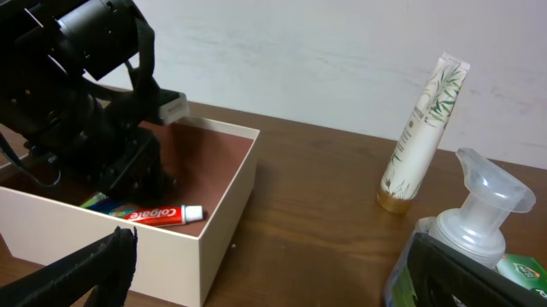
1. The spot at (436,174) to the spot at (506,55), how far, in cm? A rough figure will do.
24 centimeters
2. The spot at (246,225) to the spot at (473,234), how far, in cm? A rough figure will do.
22 centimeters
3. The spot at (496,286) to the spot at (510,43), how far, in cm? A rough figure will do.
57 centimeters
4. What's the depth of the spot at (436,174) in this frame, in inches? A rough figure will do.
19 inches
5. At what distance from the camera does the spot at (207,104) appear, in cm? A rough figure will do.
63 centimeters
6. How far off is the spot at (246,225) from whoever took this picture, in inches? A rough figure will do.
13 inches
